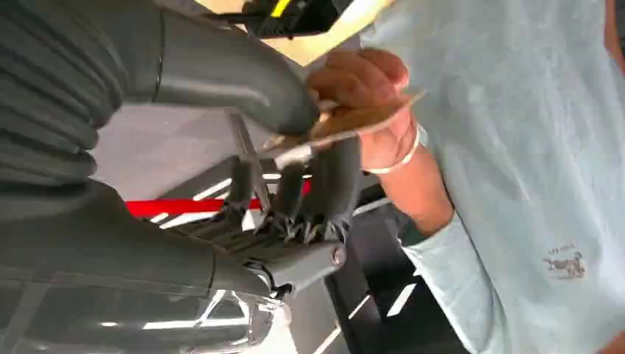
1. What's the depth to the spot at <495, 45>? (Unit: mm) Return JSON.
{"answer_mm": 449}
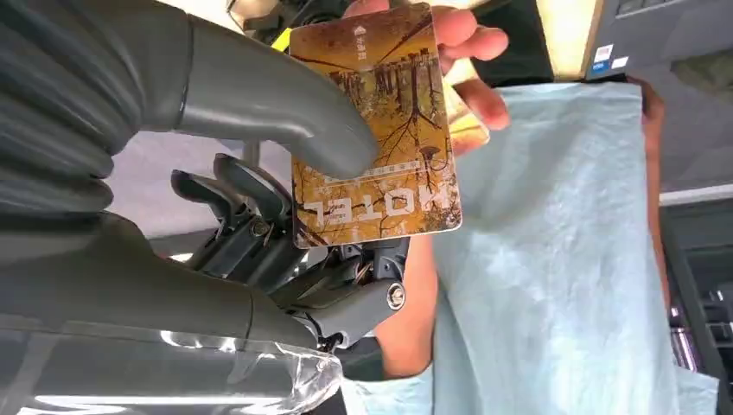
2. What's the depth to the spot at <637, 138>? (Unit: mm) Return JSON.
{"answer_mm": 444}
